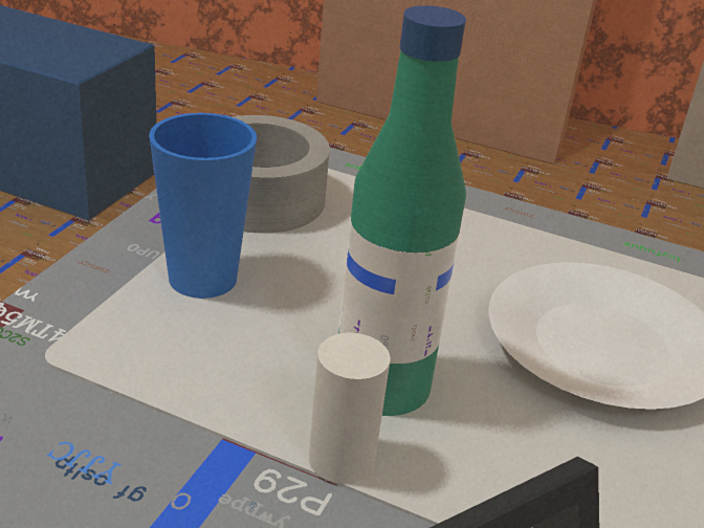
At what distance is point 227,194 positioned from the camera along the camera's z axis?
1.912ft

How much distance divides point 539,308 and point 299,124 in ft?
0.827

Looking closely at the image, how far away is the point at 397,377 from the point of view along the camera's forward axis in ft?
1.751

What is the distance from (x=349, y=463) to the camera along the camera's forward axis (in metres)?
0.494

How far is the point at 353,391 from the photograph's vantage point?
0.465 meters

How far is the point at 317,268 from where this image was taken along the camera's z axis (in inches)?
26.46

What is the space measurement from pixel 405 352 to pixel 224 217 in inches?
6.04

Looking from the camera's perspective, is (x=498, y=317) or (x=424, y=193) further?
(x=498, y=317)

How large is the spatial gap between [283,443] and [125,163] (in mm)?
1866

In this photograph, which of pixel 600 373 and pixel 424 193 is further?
pixel 600 373

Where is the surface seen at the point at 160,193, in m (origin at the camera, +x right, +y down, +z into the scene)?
(-0.122, -0.045, 0.590)

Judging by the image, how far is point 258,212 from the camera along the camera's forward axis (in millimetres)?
694

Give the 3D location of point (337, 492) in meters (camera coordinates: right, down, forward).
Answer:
(-0.008, 0.123, 0.499)

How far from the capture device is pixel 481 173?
260.1cm

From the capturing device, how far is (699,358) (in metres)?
0.605

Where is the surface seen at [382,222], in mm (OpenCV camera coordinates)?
(16, -21, 481)

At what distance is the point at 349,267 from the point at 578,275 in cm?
22.7

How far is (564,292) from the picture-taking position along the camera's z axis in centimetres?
66.0

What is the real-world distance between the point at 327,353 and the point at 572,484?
0.735ft

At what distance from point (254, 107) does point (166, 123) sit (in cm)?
227.3
